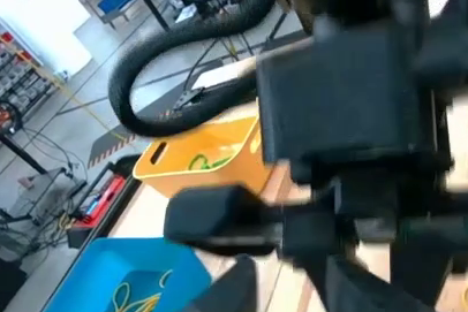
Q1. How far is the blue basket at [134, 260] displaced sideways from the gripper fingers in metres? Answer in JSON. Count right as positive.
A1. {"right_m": -0.181}

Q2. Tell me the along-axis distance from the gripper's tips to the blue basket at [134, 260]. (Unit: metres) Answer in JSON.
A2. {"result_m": 0.353}

